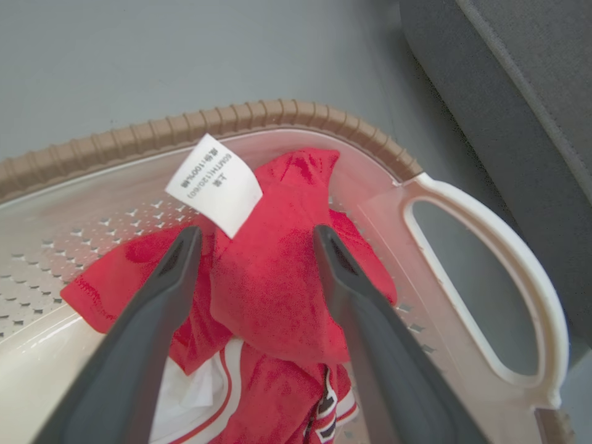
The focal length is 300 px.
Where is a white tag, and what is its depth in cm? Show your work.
Pixel: (215, 181)
Endpoints: (184, 160), (252, 210)
Size in the image = sqrt((252 - 184)^2 + (210 - 160)^2) = 84 px
Physical size ≈ 2.9 cm
Depth = focal length * physical size / size in the image = 300 * 2.9 / 84 = 10.4 cm
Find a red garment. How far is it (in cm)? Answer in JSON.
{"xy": [268, 289], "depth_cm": 10.6}
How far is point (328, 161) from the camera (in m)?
0.137
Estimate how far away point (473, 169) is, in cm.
37.1
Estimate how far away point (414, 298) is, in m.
0.161
